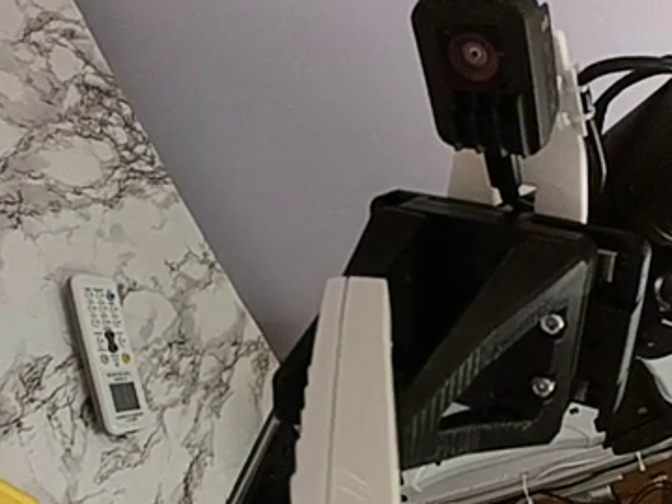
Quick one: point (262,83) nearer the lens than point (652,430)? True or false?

False.

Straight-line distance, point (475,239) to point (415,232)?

About 1.9 centimetres.

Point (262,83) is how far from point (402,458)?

About 59.8 centimetres.

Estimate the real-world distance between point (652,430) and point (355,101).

About 44.5 centimetres.

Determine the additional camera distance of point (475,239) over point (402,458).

About 5.8 centimetres.

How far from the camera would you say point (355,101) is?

About 67.1 centimetres.

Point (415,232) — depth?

About 20.1 centimetres.

